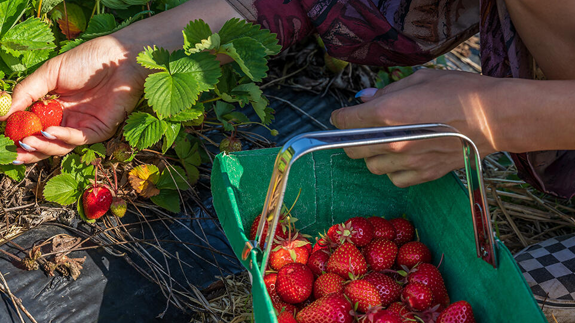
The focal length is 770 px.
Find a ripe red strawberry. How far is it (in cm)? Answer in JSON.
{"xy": [351, 232], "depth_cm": 58.1}
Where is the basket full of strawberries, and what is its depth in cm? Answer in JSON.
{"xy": [365, 244], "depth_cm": 58.0}
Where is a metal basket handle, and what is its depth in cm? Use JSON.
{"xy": [365, 140], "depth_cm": 43.9}
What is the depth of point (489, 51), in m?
0.604
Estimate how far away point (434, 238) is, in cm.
58.4
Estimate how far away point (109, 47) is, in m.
0.619
